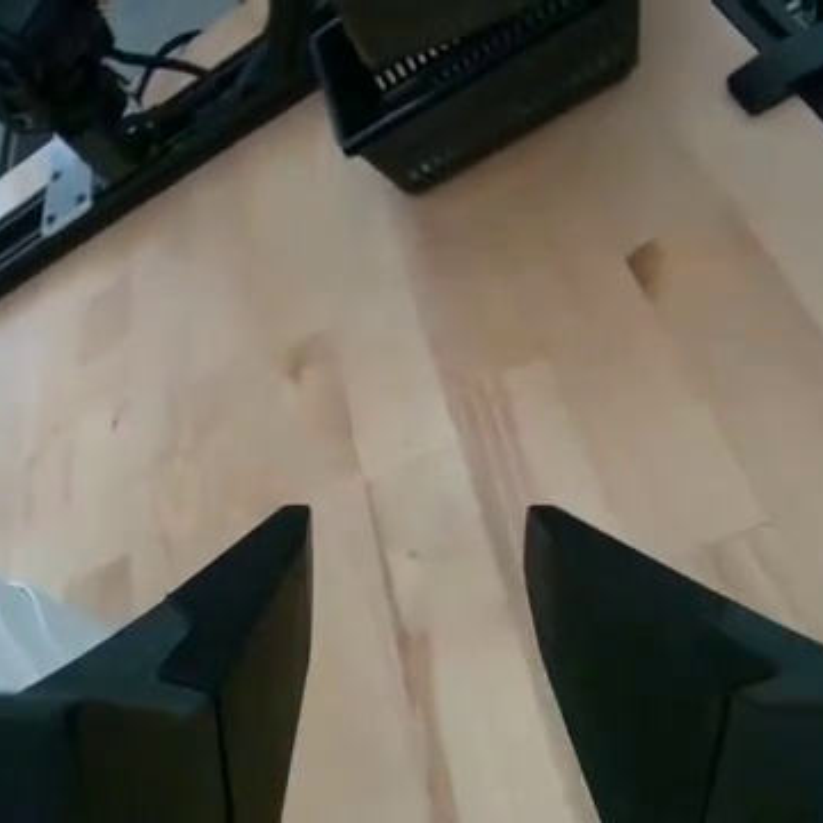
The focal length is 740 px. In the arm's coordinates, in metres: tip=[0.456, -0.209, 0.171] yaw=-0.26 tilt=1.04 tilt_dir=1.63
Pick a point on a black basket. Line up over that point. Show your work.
Black basket: at (426, 113)
Going straight down, the gripper lands at: (633, 750)
Gap right in the picture ~ -0.024 m
Gap up in the picture ~ 0.269 m
Picture right, in the arm's axes = (cos(yaw), sin(yaw)) = (cos(-0.26), sin(-0.26)) = (0.966, -0.257)
Picture up, in the arm's axes = (-sin(yaw), cos(yaw)) = (0.257, 0.966)
Move = gap right * picture right + gap up * picture up = -0.024 * (0.966, -0.257) + 0.269 * (0.257, 0.966) = (0.046, 0.266) m
New position = tip + move = (0.456, -0.209) + (0.046, 0.266) = (0.502, 0.057) m
Length of the move = sqrt(0.046**2 + 0.266**2) = 0.270 m
Lined up already (within 0.02 m)? 0.270 >= 0.02, so no
